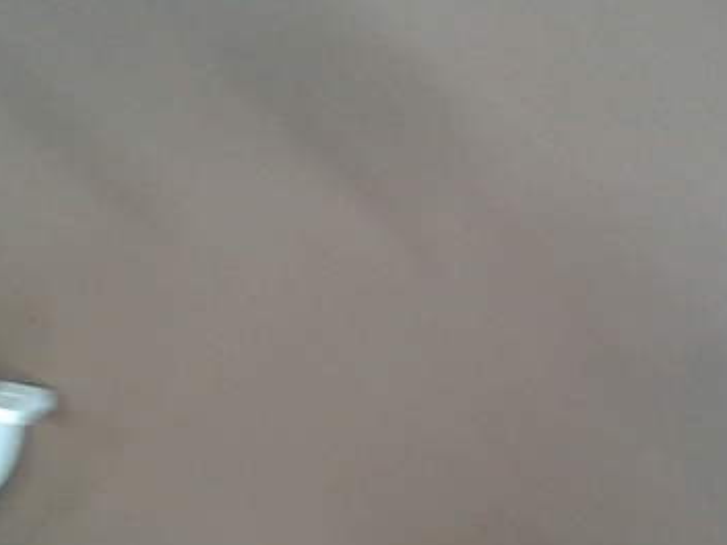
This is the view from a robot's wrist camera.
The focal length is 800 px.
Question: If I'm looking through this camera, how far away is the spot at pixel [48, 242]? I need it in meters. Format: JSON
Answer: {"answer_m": 0.343}

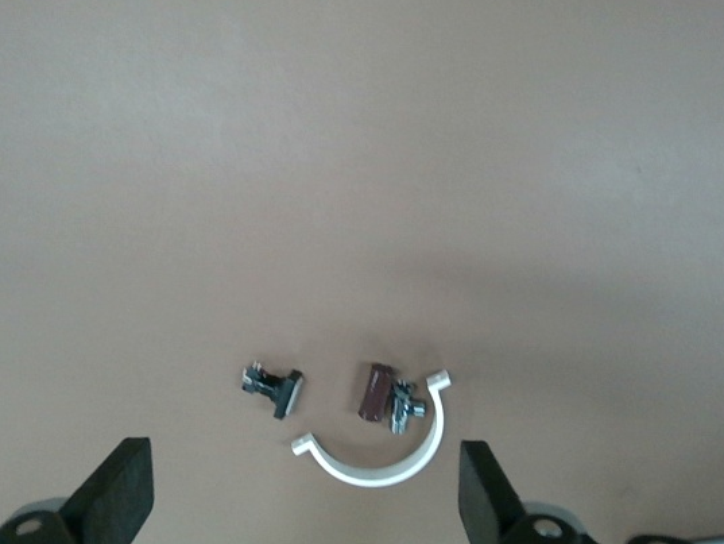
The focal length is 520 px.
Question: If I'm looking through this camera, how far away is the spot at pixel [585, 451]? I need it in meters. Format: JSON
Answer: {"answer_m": 0.633}

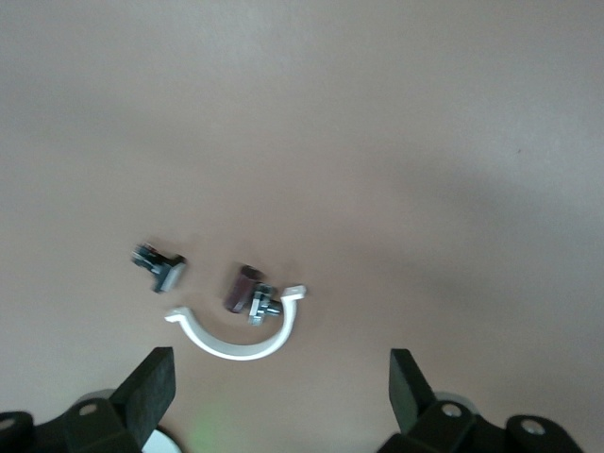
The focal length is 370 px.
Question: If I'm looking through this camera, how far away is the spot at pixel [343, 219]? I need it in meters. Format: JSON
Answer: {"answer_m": 0.458}

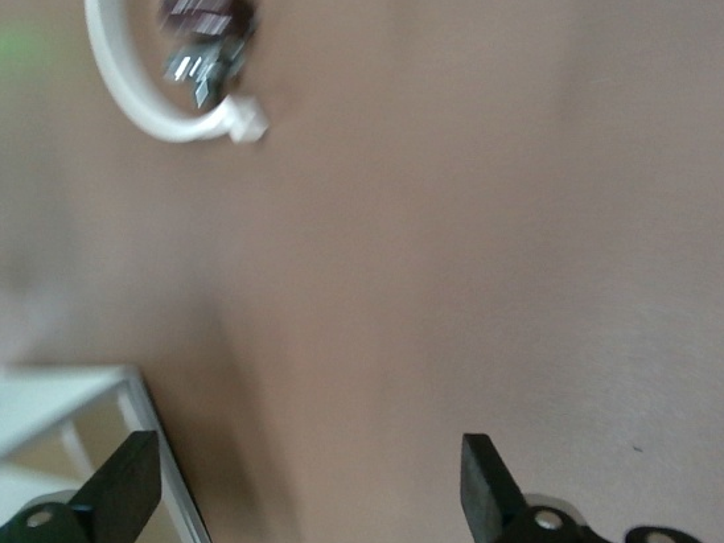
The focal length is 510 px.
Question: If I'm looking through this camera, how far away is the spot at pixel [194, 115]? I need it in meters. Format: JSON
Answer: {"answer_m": 0.380}

